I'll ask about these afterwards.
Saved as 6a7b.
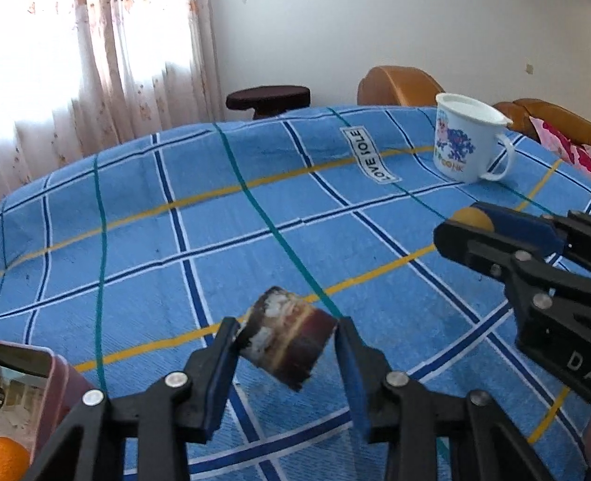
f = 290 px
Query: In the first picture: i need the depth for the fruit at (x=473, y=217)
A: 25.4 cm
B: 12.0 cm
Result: B
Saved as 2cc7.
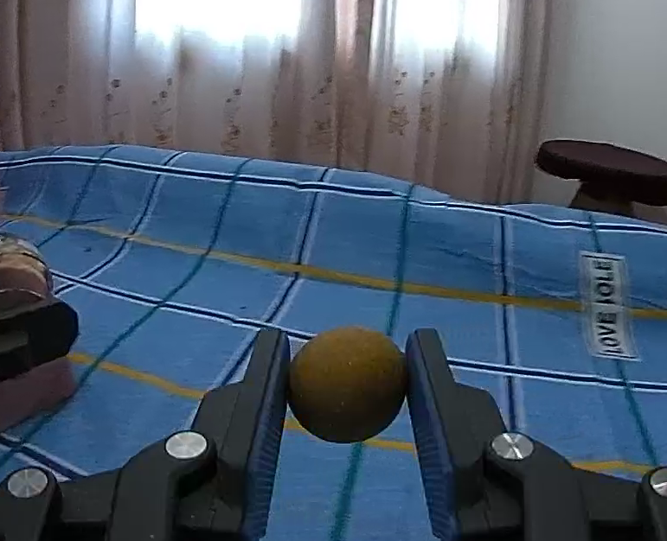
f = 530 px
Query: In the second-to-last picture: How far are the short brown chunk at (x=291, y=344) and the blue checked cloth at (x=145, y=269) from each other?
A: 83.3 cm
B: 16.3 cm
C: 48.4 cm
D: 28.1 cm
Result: B
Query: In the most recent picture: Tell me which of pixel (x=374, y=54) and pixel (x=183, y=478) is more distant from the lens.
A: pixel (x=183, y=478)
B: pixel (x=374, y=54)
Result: B
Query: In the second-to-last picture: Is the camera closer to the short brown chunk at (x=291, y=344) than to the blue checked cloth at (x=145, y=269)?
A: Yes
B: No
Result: A
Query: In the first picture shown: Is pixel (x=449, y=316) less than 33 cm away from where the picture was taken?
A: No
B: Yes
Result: B
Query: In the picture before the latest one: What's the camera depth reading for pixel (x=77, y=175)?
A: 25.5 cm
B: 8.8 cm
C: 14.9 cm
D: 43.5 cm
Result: A
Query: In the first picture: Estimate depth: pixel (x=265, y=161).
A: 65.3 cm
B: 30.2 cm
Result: B
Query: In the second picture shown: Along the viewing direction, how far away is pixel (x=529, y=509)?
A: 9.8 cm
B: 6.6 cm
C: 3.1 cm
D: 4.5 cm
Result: B
